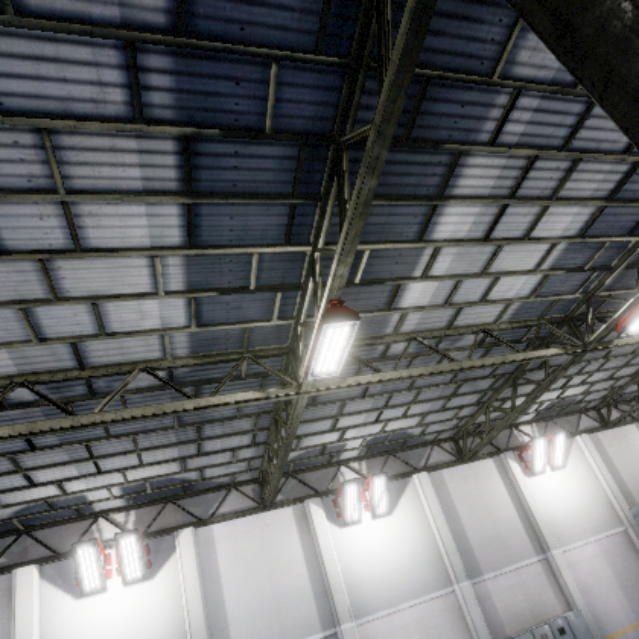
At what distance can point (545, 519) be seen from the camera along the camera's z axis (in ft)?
54.4

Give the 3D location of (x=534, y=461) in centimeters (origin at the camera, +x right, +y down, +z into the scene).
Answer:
(835, 552, 1756)

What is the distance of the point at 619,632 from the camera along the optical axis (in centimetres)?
1456

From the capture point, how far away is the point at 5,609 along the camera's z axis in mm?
12823

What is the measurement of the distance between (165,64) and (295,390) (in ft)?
19.1

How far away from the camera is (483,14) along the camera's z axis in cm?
588

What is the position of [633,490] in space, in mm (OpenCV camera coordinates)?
(12959, 7050, 18136)

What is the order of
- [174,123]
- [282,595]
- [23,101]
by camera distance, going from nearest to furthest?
1. [23,101]
2. [174,123]
3. [282,595]

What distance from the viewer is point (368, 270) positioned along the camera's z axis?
900 cm

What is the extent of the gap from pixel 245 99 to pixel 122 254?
9.19ft

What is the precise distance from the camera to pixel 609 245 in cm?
1039

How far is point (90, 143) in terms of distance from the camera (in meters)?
6.05

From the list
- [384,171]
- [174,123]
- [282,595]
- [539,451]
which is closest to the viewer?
[174,123]

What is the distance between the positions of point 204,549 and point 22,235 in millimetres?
11029

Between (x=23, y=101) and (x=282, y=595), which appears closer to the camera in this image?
(x=23, y=101)

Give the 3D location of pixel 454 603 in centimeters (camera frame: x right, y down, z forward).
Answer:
(433, 916, 1442)

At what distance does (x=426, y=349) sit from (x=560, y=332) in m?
3.59

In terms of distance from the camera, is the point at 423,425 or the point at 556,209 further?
the point at 423,425

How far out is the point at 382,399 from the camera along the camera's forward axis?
45.0 ft

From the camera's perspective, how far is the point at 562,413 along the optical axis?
19959 mm

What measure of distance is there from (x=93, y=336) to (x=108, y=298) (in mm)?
1002

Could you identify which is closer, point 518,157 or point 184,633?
point 518,157

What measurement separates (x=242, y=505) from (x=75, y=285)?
10.2 m
